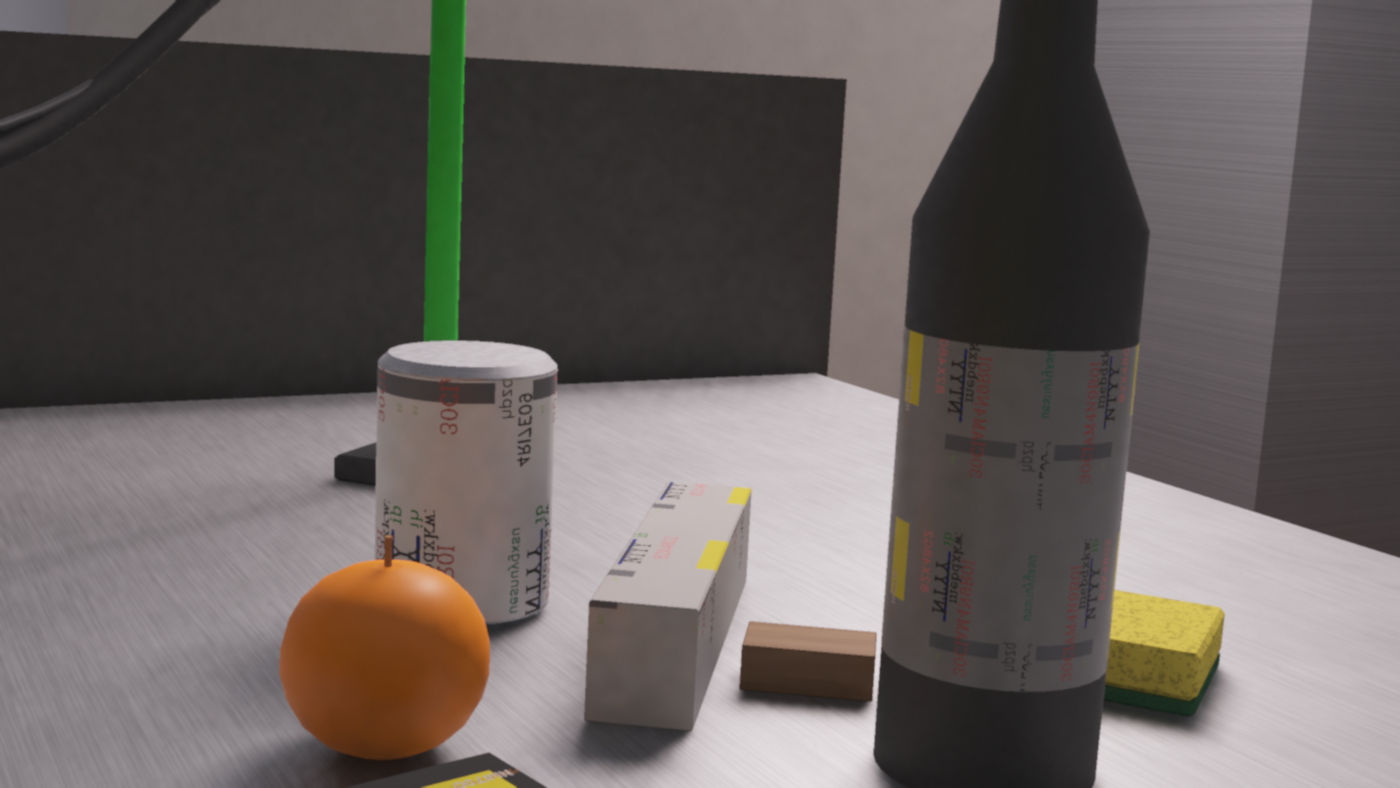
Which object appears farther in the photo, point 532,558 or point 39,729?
point 532,558

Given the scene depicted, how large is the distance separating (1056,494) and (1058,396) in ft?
0.102

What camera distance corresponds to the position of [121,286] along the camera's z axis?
1094mm

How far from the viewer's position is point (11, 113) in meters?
1.043

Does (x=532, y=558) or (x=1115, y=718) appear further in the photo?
(x=532, y=558)

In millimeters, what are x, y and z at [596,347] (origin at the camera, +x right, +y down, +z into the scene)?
(-78, -35, 1269)

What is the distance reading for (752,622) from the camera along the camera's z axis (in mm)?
663

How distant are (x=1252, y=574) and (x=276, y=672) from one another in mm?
480

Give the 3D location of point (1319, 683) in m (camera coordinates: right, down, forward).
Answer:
(0.250, 0.117, 0.680)

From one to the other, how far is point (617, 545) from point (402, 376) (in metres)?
0.193

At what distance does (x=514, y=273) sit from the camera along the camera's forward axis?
1.225 metres

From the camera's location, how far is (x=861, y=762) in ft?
1.888

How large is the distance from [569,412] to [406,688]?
2.072 ft

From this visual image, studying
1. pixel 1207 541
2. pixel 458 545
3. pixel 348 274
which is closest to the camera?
pixel 458 545

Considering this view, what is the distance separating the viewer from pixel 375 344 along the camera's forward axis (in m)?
1.184

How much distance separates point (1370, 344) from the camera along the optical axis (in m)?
2.299

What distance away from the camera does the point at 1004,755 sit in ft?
1.772
